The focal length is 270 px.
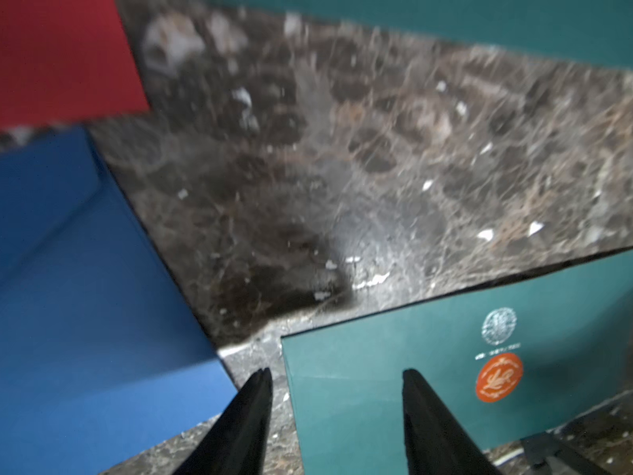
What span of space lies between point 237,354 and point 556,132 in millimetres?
164

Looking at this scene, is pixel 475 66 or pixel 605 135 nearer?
pixel 475 66

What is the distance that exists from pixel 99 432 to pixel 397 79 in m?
0.167

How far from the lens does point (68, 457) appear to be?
11.0 centimetres

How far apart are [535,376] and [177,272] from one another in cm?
20.1

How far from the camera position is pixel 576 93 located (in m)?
0.107

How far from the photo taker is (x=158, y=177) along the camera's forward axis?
3.45 inches

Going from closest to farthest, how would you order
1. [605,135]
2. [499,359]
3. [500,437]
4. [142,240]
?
[142,240]
[605,135]
[499,359]
[500,437]

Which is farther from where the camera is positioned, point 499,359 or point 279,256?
point 499,359

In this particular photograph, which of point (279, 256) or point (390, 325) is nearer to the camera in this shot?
point (279, 256)

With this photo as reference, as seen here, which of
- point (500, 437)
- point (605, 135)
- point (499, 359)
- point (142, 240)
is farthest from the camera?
point (500, 437)

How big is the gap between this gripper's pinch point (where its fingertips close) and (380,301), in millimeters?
39

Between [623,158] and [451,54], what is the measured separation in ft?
0.363

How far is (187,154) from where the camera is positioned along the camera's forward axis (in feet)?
0.286

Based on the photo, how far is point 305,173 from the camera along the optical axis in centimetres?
9.6

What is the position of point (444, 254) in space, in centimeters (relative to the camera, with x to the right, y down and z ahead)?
(5.9, 0.7, 11.8)

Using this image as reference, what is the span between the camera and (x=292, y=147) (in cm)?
9.2

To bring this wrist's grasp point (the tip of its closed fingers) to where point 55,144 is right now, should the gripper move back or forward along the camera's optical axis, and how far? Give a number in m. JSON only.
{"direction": "back", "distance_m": 0.017}

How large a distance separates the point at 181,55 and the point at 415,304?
12.5cm

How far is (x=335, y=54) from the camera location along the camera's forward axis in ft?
0.282

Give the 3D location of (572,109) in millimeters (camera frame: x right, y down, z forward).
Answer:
(112, -53, 109)

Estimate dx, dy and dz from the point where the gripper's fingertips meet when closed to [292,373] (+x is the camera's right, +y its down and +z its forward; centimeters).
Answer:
(-1.6, 0.9, 2.5)

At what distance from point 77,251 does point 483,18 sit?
15.6 centimetres

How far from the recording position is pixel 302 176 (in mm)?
96

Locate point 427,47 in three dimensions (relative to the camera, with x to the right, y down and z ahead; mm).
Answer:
(39, -63, 91)

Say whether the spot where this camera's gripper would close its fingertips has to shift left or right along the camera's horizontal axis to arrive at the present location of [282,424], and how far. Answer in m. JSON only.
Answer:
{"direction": "left", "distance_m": 0.021}

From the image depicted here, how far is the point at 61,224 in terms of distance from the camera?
0.085m
